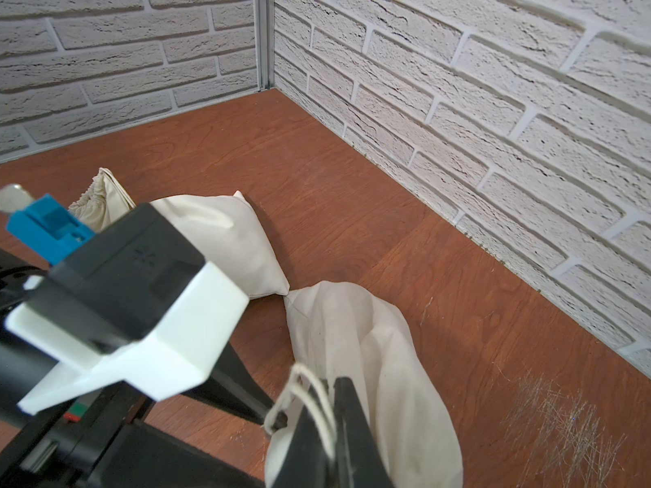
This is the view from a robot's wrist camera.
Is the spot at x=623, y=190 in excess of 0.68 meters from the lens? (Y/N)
N
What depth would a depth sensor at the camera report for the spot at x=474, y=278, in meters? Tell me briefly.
Approximately 0.452 meters.
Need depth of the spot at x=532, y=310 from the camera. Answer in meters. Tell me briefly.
Roughly 0.428 meters from the viewpoint.
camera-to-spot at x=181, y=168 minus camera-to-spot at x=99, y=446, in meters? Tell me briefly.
0.405 meters farther.
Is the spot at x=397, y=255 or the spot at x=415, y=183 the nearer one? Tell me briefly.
It looks like the spot at x=397, y=255 is nearer.
